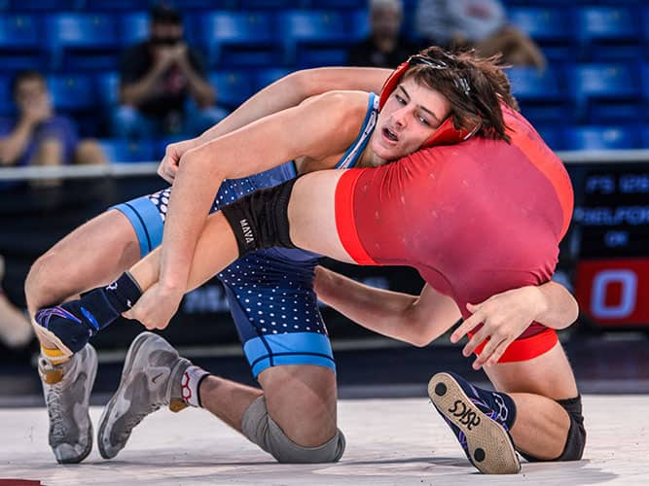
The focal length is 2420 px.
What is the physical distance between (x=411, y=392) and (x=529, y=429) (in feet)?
12.5

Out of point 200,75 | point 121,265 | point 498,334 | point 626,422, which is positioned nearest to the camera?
point 498,334

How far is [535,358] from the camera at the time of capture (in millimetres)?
5628

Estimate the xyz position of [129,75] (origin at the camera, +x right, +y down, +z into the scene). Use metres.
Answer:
(-1.06, -0.92, 13.22)

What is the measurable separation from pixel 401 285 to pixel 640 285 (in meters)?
1.27

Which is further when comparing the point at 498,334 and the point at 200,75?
the point at 200,75

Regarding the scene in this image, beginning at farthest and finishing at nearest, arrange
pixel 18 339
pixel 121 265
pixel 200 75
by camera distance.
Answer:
1. pixel 200 75
2. pixel 18 339
3. pixel 121 265

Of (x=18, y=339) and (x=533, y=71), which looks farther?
(x=533, y=71)

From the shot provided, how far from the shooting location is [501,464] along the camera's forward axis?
5.16 meters

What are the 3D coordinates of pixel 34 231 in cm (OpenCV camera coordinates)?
(-131, -5, 1096)

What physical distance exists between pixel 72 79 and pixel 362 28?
224cm

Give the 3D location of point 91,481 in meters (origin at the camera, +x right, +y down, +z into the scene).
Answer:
(-0.52, 0.54, 5.43)

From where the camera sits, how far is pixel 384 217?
17.7 ft

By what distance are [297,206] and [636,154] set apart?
6.42m

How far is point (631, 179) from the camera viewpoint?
39.0 ft

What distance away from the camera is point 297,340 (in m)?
6.63

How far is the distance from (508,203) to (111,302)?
95 cm

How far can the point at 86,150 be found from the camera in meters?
12.4

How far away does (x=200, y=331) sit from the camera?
37.6 ft

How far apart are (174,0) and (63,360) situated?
930 centimetres

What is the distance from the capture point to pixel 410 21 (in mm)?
15414

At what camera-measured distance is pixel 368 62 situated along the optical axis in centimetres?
1355

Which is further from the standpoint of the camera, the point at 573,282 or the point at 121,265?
the point at 573,282
